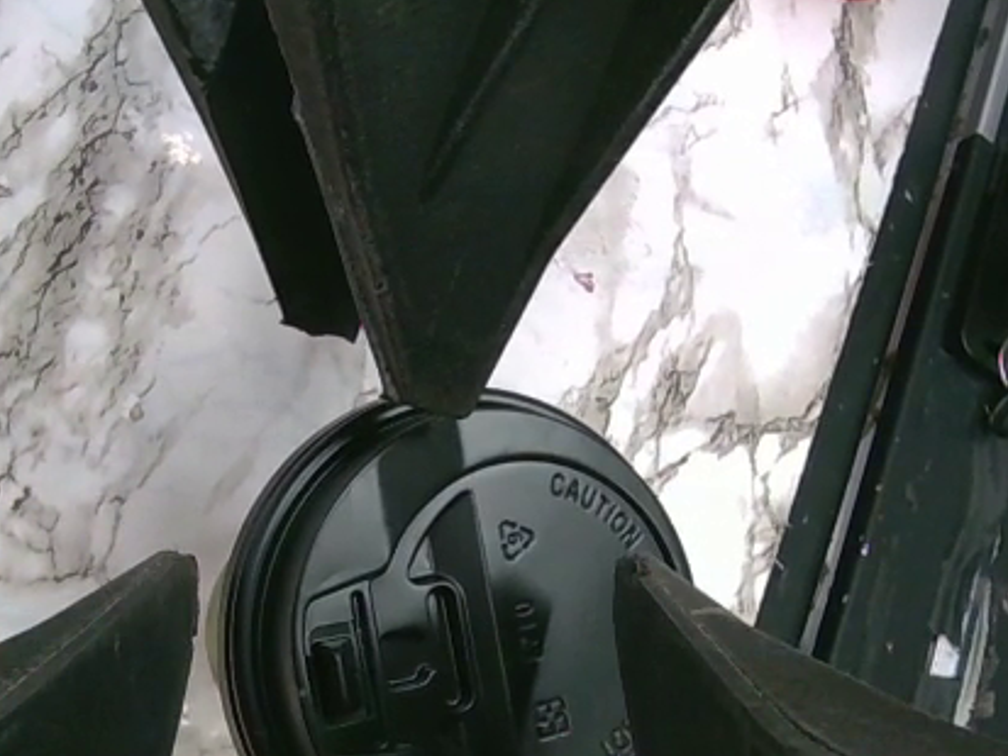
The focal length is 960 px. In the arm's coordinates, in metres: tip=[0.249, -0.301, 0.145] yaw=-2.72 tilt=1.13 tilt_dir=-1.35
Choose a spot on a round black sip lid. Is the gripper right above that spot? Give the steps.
Round black sip lid: at (413, 642)
Going straight down, the gripper lands at: (393, 580)
Offset right in the picture: about 0.004 m
Offset up in the picture: about -0.009 m
Picture right, in the arm's axes = (cos(yaw), sin(yaw)) = (cos(-2.72), sin(-2.72)) = (-0.912, -0.409)
Picture up, in the arm's axes = (-sin(yaw), cos(yaw)) = (0.409, -0.912)
Move = offset right * picture right + offset up * picture up = 0.004 * (-0.912, -0.409) + (-0.009) * (0.409, -0.912) = (-0.007, 0.007) m
Target = tip + move = (0.249, -0.301) + (-0.007, 0.007) = (0.242, -0.294) m
Length of the move = sqrt((-0.007)^2 + 0.007^2) = 0.010 m
Lined up (within 0.02 m)? 0.010 < 0.02, so yes
